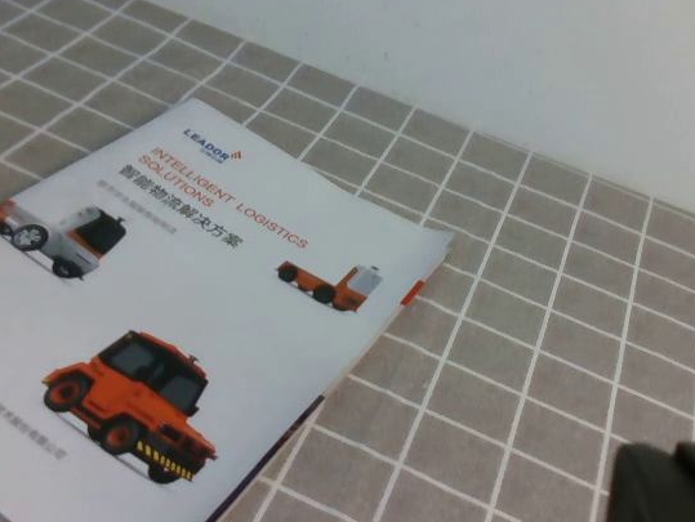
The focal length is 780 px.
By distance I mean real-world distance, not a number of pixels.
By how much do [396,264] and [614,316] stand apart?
0.462ft

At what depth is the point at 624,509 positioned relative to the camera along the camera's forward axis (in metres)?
0.108

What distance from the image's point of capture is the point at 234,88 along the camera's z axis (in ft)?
1.890

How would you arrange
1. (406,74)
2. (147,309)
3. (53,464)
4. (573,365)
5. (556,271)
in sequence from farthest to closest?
(406,74)
(556,271)
(573,365)
(147,309)
(53,464)

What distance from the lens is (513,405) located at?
0.415 m

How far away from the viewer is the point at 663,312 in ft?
1.639

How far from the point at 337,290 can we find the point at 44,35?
29.9cm

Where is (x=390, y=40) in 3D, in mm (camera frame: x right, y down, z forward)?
(31, -163, 586)

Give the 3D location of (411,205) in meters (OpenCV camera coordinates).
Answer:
(0.043, -0.037, 0.523)

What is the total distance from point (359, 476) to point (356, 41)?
355 millimetres

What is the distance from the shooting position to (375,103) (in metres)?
0.604

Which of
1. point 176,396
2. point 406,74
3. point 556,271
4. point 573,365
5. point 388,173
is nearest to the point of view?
point 176,396

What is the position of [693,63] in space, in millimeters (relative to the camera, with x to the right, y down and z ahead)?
(224, -128, 515)

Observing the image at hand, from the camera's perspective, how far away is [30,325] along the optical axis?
38.1 cm

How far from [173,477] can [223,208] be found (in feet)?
0.610

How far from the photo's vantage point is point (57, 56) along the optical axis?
1.819ft

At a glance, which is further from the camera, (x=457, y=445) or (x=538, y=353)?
(x=538, y=353)

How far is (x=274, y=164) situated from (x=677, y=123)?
0.280 meters

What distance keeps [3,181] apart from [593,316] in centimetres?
35.8

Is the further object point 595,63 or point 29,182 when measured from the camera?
point 595,63

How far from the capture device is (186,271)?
16.97 inches

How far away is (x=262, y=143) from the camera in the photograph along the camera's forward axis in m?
0.533

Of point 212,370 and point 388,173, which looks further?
point 388,173
